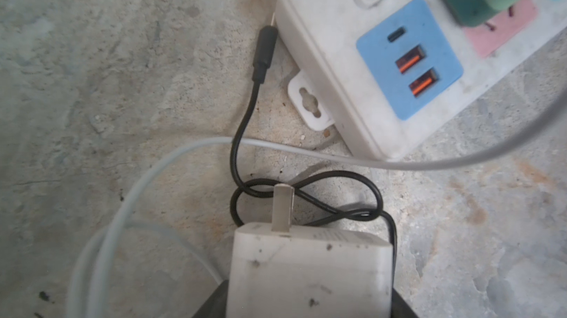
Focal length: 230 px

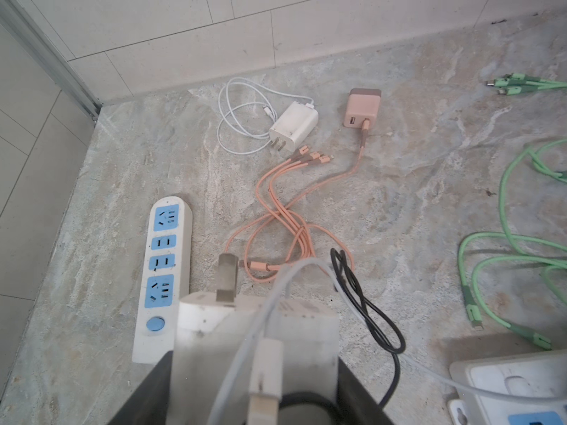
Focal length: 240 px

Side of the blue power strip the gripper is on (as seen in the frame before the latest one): left
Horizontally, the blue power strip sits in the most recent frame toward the left.
